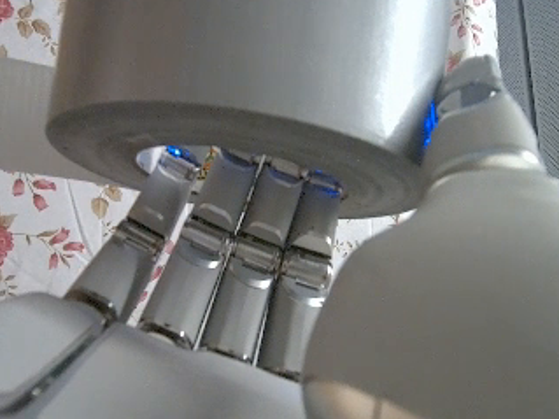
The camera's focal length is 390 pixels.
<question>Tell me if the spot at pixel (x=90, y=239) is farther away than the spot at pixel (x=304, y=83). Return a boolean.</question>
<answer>true</answer>
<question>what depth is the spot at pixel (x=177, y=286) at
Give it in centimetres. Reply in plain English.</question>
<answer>The spot at pixel (x=177, y=286) lies at roughly 10 centimetres from the camera.</answer>
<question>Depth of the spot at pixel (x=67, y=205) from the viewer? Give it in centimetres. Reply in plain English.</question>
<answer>The estimated depth of the spot at pixel (x=67, y=205) from the camera is 46 centimetres.</answer>
